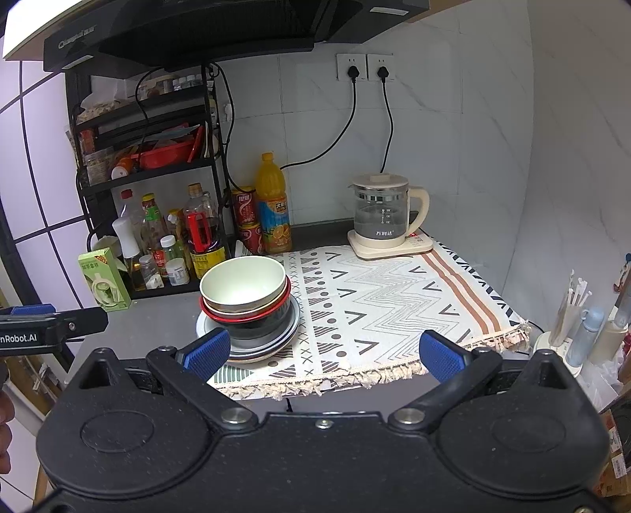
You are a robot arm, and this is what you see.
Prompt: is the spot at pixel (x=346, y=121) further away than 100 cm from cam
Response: No

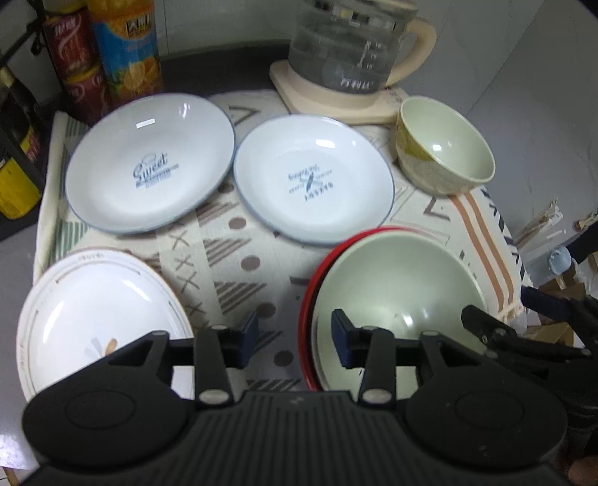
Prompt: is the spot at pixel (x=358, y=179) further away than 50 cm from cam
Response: No

